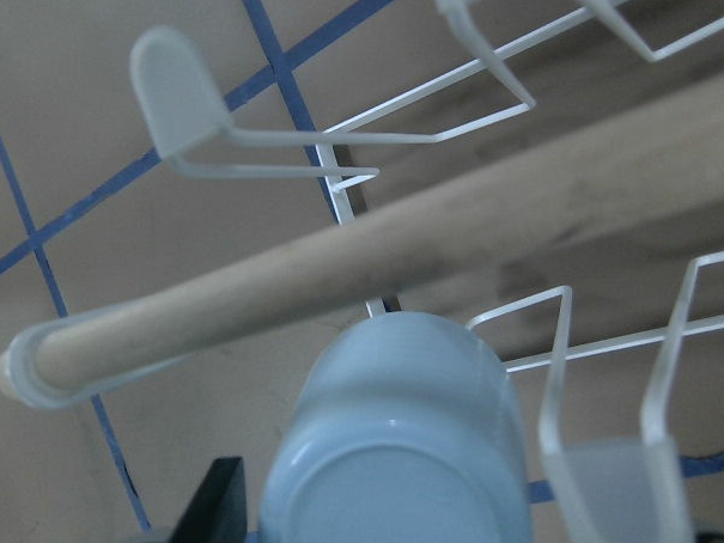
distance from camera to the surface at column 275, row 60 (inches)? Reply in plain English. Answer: The distance from the camera to the surface at column 275, row 60 is 11.2 inches.
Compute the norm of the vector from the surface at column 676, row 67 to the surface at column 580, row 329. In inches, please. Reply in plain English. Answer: As the crow flies, the surface at column 676, row 67 to the surface at column 580, row 329 is 4.3 inches.
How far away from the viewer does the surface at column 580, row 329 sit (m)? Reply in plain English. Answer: The camera sees the surface at column 580, row 329 at a depth of 0.237 metres.
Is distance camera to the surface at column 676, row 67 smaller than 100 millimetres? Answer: no
